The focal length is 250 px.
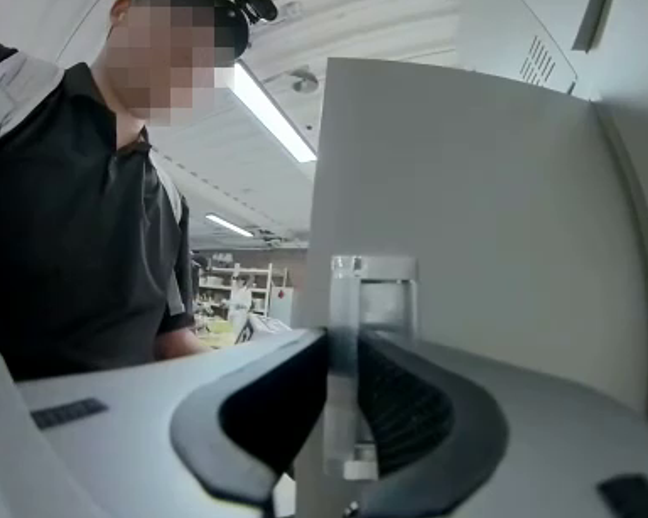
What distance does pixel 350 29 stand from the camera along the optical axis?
129.1cm

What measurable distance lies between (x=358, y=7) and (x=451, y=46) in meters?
0.731

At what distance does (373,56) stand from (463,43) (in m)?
1.486

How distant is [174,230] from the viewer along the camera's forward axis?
40.8cm

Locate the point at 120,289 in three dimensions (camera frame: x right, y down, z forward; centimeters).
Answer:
(-27.1, 5.0, 30.4)

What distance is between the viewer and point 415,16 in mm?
1117

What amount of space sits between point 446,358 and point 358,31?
6.536 ft

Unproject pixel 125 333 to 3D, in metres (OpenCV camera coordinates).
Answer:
(-0.272, 0.111, 0.314)

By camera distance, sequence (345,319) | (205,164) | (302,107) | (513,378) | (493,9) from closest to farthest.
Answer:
(513,378) → (345,319) → (493,9) → (302,107) → (205,164)

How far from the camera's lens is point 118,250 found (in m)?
0.303

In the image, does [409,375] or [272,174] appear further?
[272,174]

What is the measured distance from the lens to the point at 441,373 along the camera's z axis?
7.2cm

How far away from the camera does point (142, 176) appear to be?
334 mm

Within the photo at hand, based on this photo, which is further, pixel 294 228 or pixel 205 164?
pixel 294 228

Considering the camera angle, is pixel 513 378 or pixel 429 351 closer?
pixel 513 378

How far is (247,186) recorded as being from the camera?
3.585 meters

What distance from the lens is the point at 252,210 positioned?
4320 millimetres

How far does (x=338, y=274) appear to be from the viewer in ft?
0.379

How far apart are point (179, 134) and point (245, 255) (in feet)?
9.688

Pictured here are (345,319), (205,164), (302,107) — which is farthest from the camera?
(205,164)

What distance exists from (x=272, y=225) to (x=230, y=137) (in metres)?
2.311

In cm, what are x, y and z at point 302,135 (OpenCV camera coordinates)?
(-19.7, -103.5, 200.4)

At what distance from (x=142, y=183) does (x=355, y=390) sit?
1.296 feet
